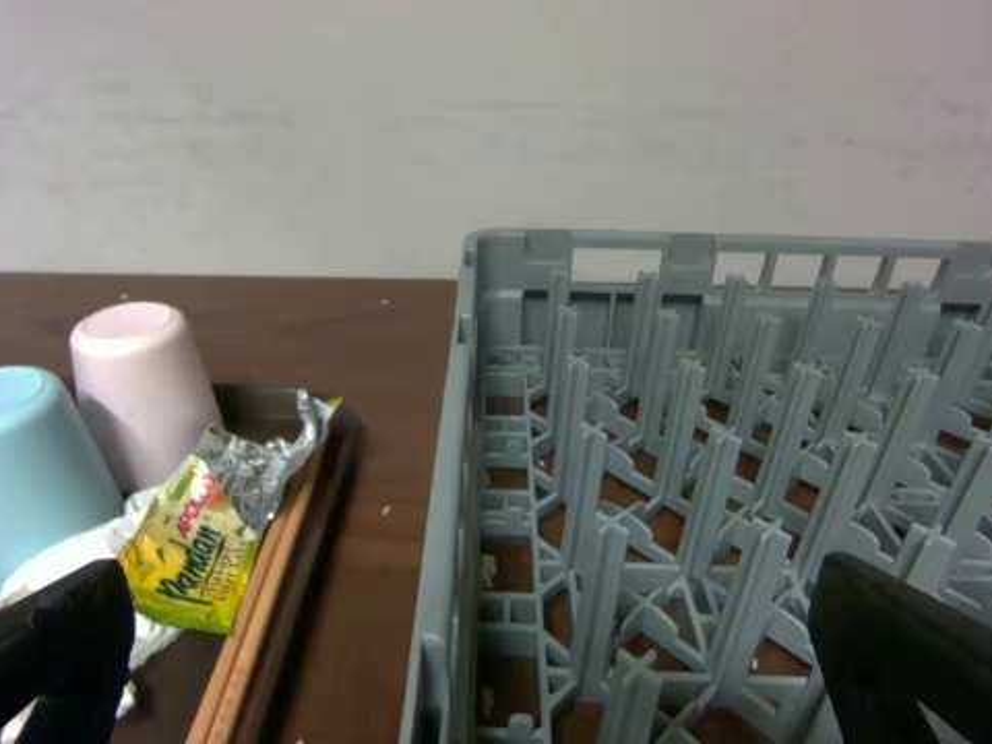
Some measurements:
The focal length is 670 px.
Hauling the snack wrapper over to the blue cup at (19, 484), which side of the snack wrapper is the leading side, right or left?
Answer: Left.
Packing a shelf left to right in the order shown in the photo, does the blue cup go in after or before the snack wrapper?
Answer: Before.
